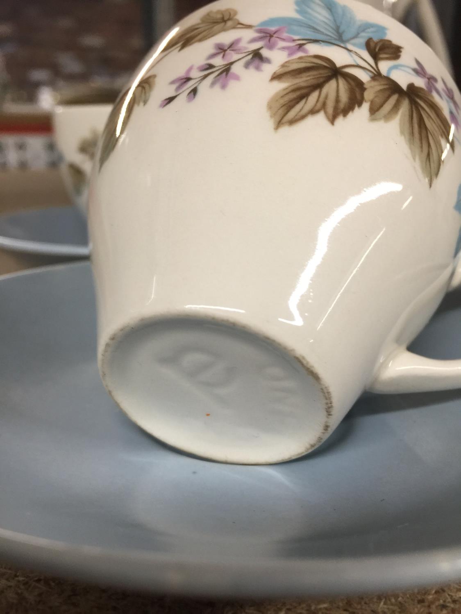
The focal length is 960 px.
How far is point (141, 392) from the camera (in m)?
0.285
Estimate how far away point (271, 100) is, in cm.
26.8
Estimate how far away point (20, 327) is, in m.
0.342
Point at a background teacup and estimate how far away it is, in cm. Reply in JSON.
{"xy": [80, 134], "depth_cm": 45.7}
